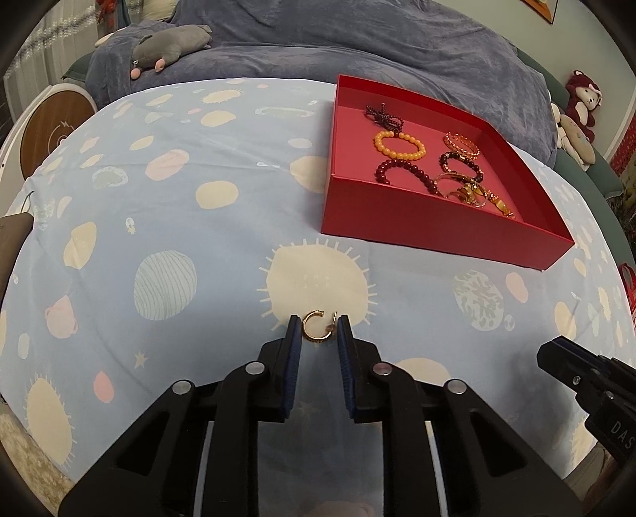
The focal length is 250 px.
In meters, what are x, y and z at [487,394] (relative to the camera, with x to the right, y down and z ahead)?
(0.107, 0.086, 0.109)

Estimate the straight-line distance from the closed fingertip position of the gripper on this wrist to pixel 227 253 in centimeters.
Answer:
6.9

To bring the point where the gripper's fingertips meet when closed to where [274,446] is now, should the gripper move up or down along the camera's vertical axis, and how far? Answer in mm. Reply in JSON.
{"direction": "down", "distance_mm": 54}

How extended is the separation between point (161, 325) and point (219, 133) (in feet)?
0.68

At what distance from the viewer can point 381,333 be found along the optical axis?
5.06 inches

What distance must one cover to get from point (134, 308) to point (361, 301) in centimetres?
13.7

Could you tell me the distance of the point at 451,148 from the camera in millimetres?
268

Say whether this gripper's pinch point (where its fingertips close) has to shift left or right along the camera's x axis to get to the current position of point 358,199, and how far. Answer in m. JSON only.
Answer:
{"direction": "right", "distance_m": 0.022}

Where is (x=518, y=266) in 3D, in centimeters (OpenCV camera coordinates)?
(18.4, 0.8, 17.1)

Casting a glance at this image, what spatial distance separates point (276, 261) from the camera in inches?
5.73

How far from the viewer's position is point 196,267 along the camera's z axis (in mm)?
136

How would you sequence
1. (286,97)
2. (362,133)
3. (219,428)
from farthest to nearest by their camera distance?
(286,97), (362,133), (219,428)

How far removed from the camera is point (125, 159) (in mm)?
192

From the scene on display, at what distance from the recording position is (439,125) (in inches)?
11.39

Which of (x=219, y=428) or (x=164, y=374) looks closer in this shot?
(x=219, y=428)

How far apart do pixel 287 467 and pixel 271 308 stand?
8.5 cm

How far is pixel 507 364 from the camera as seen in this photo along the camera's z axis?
0.396ft

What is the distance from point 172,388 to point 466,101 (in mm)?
1097

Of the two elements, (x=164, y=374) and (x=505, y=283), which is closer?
(x=164, y=374)

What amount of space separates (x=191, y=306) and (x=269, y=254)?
57 mm

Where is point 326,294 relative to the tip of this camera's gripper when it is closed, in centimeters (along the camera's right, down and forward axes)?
(0.5, -1.4, 0.7)

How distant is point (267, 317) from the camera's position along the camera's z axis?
0.414 ft

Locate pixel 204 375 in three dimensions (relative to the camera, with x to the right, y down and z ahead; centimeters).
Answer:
(-5.7, 5.9, 10.3)

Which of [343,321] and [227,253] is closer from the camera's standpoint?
[343,321]

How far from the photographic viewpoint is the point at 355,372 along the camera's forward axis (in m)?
0.08

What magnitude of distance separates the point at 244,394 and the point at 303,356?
0.06 metres

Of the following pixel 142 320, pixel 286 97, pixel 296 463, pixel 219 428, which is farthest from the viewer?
pixel 286 97
